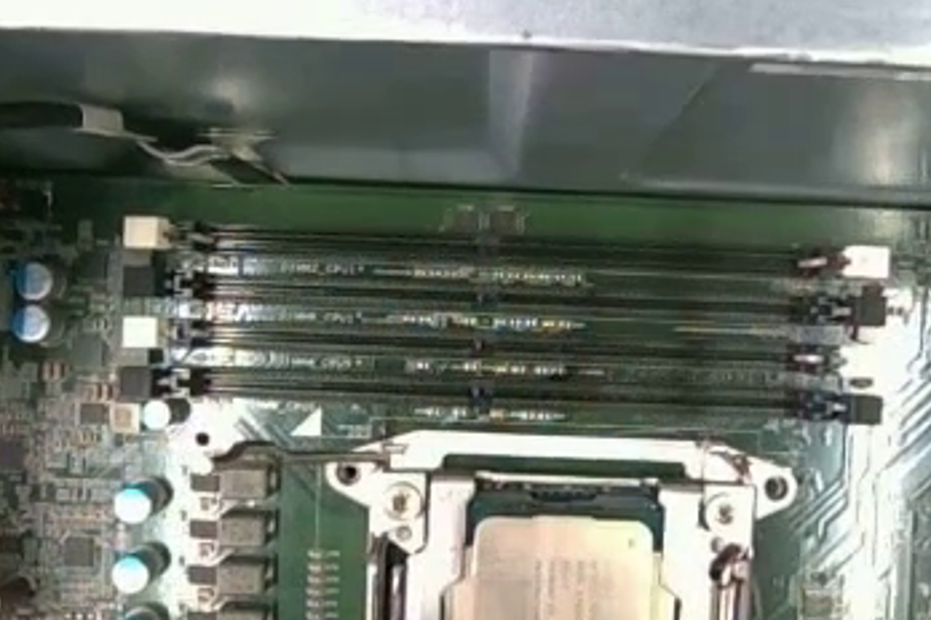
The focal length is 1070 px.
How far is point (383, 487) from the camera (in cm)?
23.0
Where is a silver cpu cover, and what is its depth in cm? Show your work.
Pixel: (549, 567)
Edges: (368, 600), (747, 615)
Span in the image = sqrt((747 - 368)^2 + (615 - 600)^2) = 379 px
True span ≈ 8.2 cm
Distance = focal length * true span / span in the image = 1070 * 8.2 / 379 = 23.2 cm
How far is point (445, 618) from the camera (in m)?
0.23
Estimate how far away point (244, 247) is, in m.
0.23
